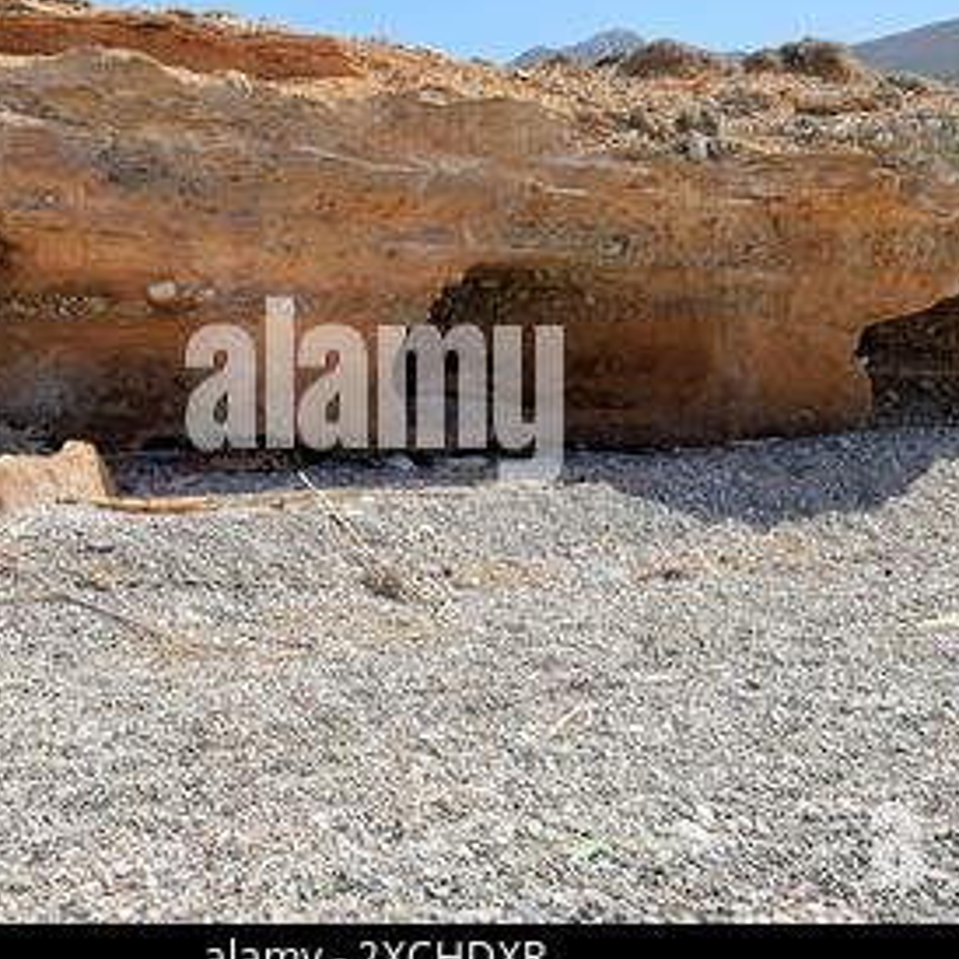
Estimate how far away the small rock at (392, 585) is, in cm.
546.9
